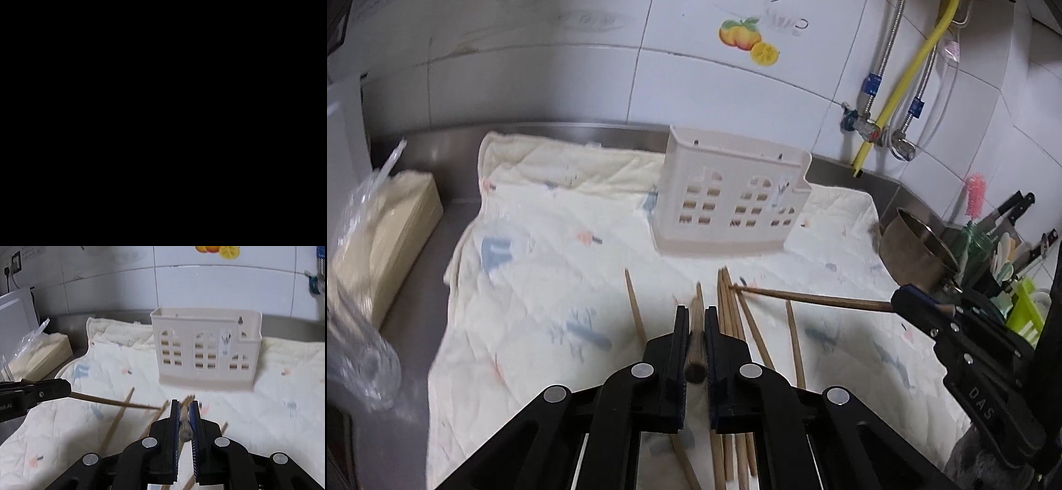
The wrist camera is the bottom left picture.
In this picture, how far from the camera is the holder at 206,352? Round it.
Around 32 cm.
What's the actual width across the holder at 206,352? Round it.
Around 19 cm, I'd say.
